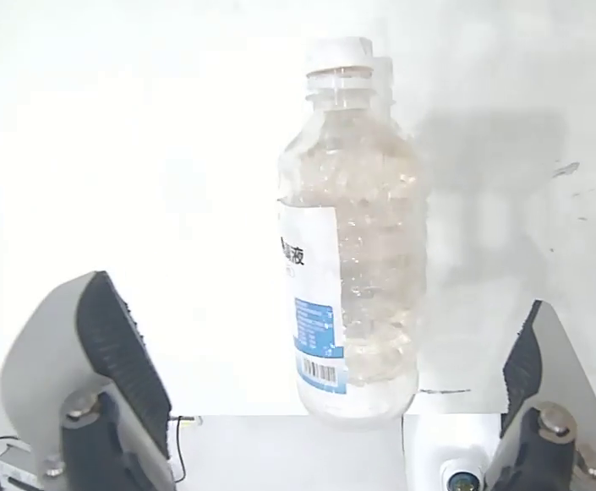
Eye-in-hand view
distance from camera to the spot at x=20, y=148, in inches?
~10.9in.
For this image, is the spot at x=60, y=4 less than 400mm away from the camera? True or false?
True.
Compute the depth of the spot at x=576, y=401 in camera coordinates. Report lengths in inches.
~3.3in.
